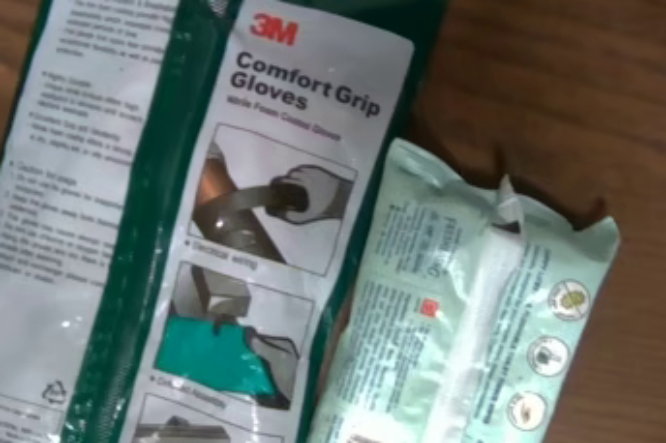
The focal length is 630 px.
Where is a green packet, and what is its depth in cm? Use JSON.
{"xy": [483, 273], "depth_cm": 20.1}
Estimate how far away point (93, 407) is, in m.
0.22
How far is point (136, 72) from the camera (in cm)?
21.4
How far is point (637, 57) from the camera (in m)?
0.22
